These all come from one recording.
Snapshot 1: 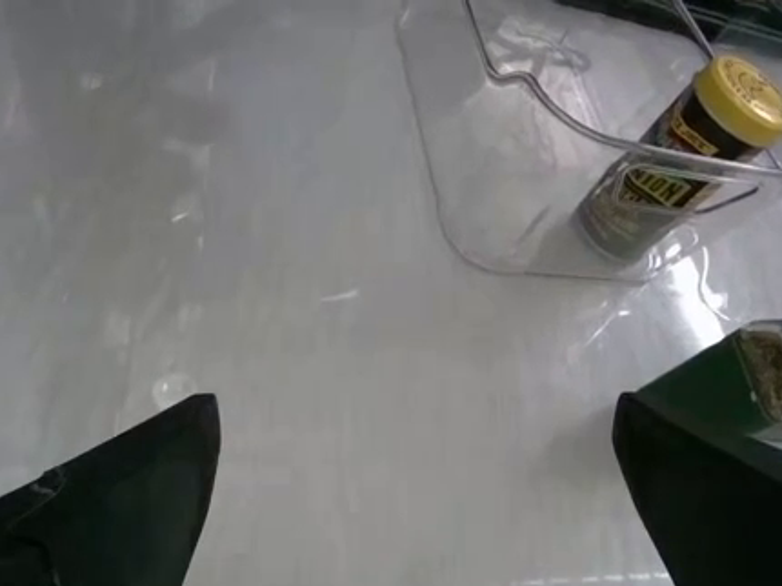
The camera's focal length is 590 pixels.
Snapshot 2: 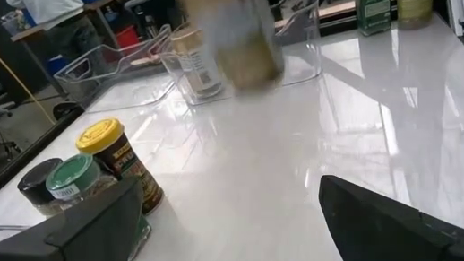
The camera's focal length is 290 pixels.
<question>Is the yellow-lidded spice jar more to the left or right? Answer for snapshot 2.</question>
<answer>Left</answer>
